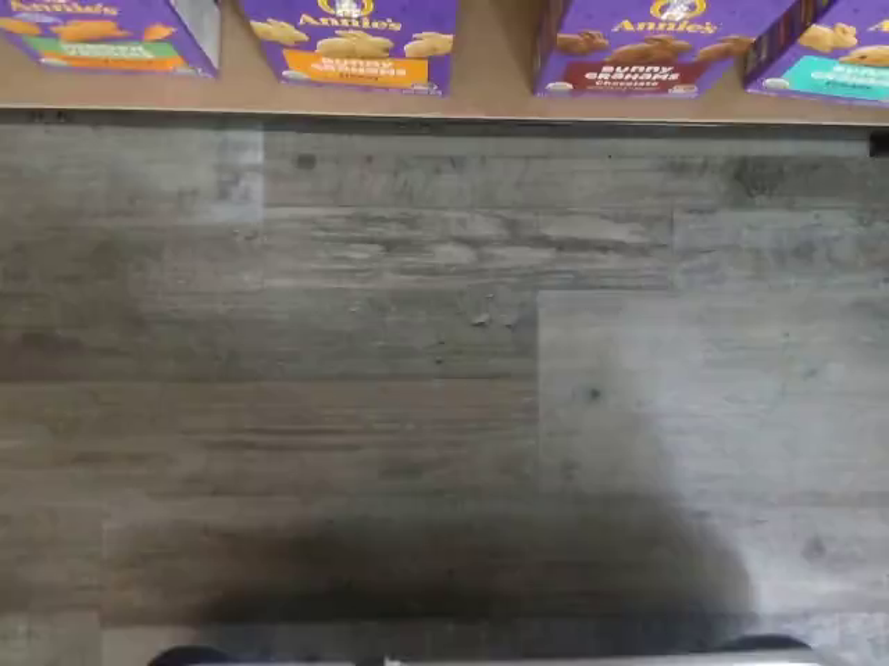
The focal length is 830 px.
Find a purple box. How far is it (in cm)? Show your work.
Location: (391, 45)
Edges: (263, 47), (452, 47)
Span in pixels = 452 - 263 = 189 px
Physical span ≈ 13.7 cm
Distance = focal length * physical span / span in pixels = 830 * 13.7 / 189 = 60.2 cm
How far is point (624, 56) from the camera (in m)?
0.604
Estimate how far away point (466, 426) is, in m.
0.756
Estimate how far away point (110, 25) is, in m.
0.574
